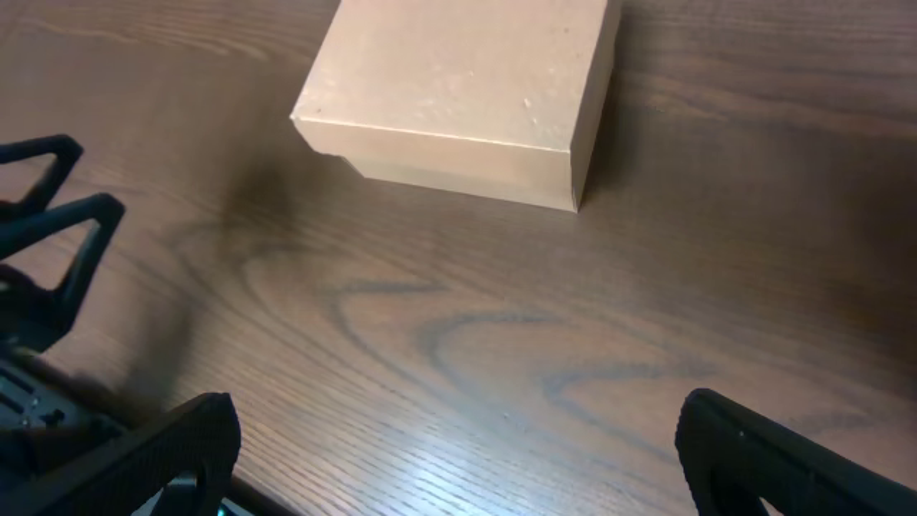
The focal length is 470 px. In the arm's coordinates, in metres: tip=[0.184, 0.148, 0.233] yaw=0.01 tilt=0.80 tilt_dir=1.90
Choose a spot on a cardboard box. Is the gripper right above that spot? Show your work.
Cardboard box: at (453, 95)
Going straight down, the gripper lands at: (564, 415)
Offset right in the image ≈ -0.046 m
Offset up in the image ≈ 0.189 m
Image right, in the arm's axes = (cos(yaw), sin(yaw)) = (cos(0.01), sin(0.01)) = (1.000, 0.010)
Image up, in the arm's axes = (-sin(yaw), cos(yaw)) = (-0.010, 1.000)
Move = offset right · image right + offset up · image up = -0.046 · (1.000, 0.010) + 0.189 · (-0.010, 1.000) = (-0.048, 0.189) m
New position = tip + move = (0.184, 0.148) + (-0.048, 0.189) = (0.136, 0.337) m
Length of the move = √((-0.048)² + 0.189²) = 0.195 m
Lined up (within 0.02 m)? 0.195 ≥ 0.02, so no
